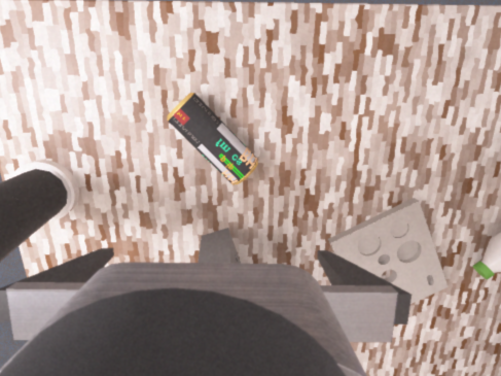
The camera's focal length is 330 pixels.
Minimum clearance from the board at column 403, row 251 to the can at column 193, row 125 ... 18.7 cm
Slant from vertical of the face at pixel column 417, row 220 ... 90°
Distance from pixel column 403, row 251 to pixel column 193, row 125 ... 41.5 cm
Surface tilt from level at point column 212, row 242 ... 90°
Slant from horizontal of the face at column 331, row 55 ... 0°
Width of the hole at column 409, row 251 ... 4.3 cm
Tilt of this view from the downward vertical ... 18°
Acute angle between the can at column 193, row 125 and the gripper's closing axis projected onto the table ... 45°
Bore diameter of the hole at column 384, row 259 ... 2.1 cm
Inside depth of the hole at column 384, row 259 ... 1.2 cm
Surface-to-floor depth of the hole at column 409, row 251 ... 1.1 cm
